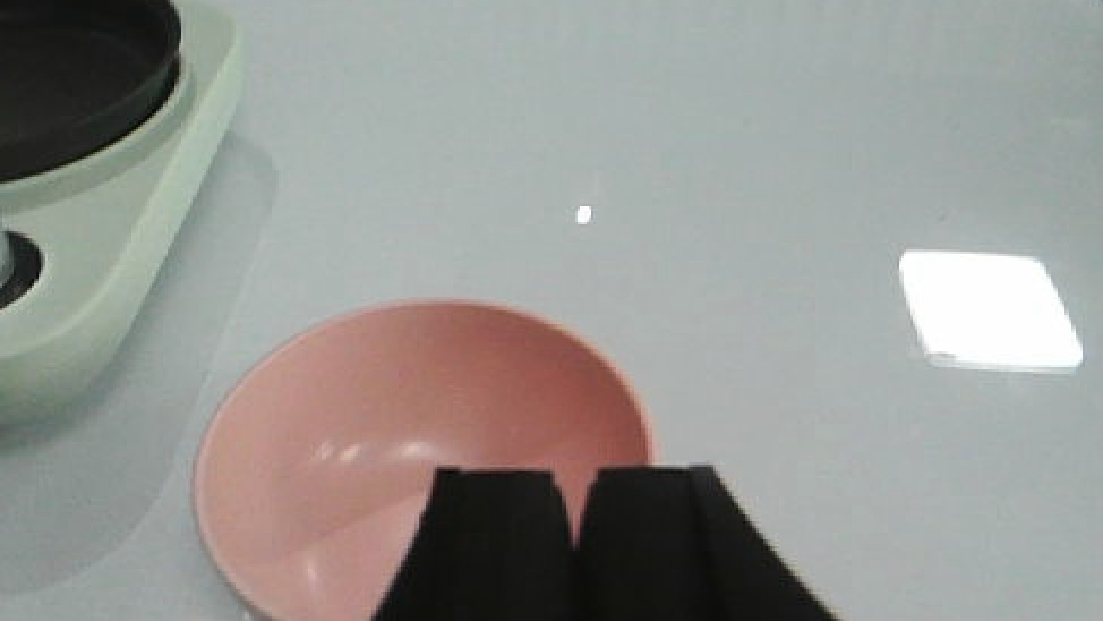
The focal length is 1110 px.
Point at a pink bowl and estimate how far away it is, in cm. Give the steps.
Position in the image: (322, 449)
Endpoints: (209, 551), (592, 351)
Size in pixels = √((592 − 209)² + (551 − 351)²) = 432 px
Actual size ≈ 13.7 cm
Distance from the camera = focal length × actual size ÷ size in pixels = 1110 × 13.7 ÷ 432 = 35.2 cm
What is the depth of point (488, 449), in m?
0.392
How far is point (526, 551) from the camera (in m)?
0.095
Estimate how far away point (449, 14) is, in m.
0.688
